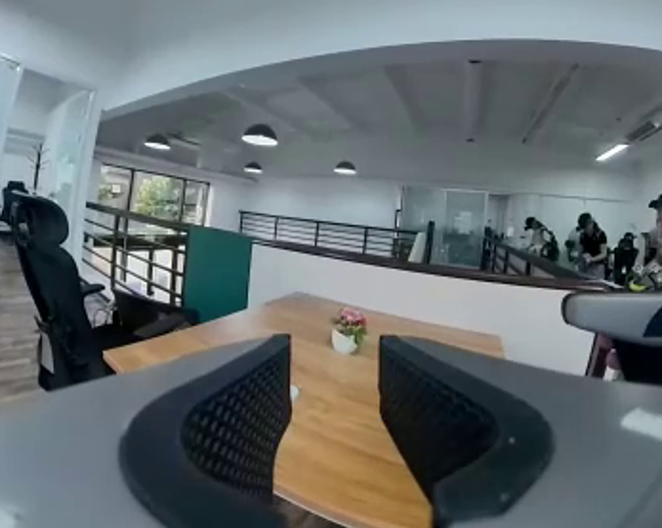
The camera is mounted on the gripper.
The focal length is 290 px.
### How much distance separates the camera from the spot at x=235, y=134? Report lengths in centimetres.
594.0cm

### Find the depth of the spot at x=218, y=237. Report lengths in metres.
1.813m

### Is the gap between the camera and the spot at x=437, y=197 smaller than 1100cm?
Yes

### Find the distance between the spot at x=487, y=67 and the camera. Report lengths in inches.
124.6in

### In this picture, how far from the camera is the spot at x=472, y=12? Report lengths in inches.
39.4in

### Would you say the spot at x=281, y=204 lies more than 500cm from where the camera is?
Yes

